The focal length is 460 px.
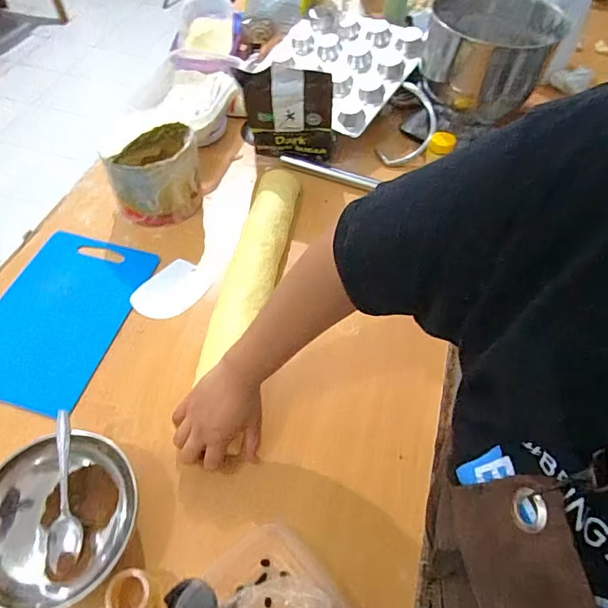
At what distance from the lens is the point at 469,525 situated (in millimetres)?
265

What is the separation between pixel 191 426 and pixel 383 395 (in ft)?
0.858

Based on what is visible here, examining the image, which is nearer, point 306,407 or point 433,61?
point 306,407

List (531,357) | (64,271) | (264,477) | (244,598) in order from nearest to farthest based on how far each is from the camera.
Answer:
(531,357), (244,598), (264,477), (64,271)

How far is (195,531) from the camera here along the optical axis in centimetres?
53.5

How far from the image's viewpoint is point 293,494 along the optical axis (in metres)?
0.559

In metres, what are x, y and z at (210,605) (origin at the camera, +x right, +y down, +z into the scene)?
(-0.099, 0.313, 0.491)

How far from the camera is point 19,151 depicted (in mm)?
1845

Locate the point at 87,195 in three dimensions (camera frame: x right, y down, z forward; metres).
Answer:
(-0.388, -0.196, 0.798)

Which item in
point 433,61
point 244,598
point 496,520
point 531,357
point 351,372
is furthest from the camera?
point 433,61

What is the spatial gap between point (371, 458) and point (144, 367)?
1.092 ft

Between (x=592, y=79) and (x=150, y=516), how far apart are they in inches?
48.80

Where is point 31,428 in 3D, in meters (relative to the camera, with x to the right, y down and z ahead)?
(-0.354, 0.160, 0.585)

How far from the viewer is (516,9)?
2.837 feet

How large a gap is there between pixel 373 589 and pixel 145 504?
0.901ft

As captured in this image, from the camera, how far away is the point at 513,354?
368 millimetres

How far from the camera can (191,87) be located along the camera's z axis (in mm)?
946

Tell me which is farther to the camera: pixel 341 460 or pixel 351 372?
pixel 351 372

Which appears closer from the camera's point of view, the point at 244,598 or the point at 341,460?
the point at 244,598

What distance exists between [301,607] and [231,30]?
43.70 inches

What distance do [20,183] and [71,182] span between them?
18.9 cm

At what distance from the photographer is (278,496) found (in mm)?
556

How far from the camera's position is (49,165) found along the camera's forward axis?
1832 mm
